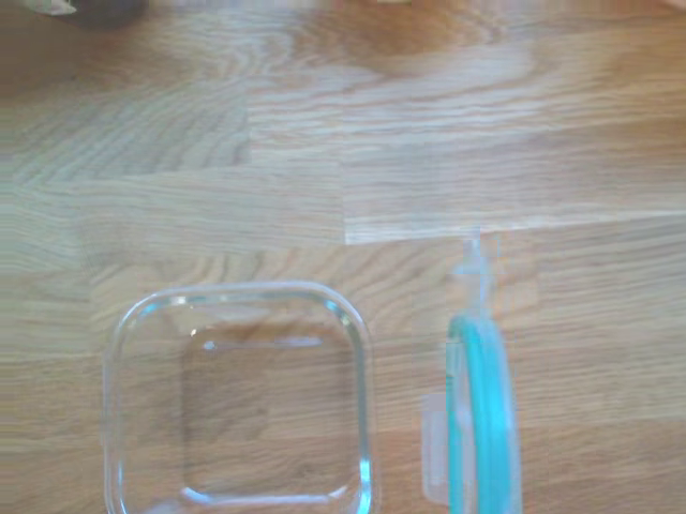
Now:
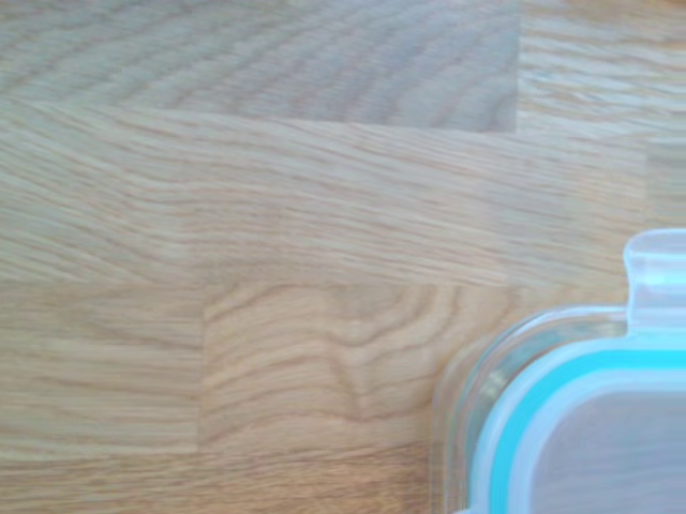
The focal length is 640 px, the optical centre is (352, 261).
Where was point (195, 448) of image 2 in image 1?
[92, 354]
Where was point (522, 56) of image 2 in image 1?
[250, 118]
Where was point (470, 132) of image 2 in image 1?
[224, 167]
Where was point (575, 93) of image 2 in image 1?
[287, 133]
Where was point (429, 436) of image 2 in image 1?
[214, 341]
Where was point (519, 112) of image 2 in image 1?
[252, 151]
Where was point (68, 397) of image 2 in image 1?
[31, 328]
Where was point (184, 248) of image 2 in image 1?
[78, 251]
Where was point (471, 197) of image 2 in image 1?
[228, 203]
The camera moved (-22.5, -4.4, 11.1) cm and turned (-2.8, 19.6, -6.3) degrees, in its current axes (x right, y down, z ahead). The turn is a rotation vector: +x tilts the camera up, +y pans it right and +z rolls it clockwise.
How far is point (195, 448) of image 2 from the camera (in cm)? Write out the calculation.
In image 1: (92, 354)
Lens distortion: small
Without the rotation = (92, 354) rotated by (2.8, -19.6, 6.3) degrees = (-225, 291)
Shift in x = -225 - 195 = -420 px
Pixels from centre = -225 - 352 = -577 px
Depth = (focal length * move right - pixels from centre * move ahead) / shift = (640 * (-22.5) - (-577) * 11.1) / (-420) = (-14400 - (-6404.7)) / (-420) = -7995.3 / (-420) = 19.0 cm
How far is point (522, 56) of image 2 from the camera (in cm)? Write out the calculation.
In image 1: (250, 118)
Lens distortion: small
Without the rotation = (250, 118) rotated by (2.8, -19.6, 6.3) degrees = (21, 40)
Shift in x = 21 - 522 = -501 px
Pixels from centre = 21 - 352 = -331 px
Depth = (focal length * move right - pixels from centre * move ahead) / shift = (640 * (-22.5) - (-331) * 11.1) / (-501) = (-14400 - (-3674.1)) / (-501) = -10725.9 / (-501) = 21.4 cm
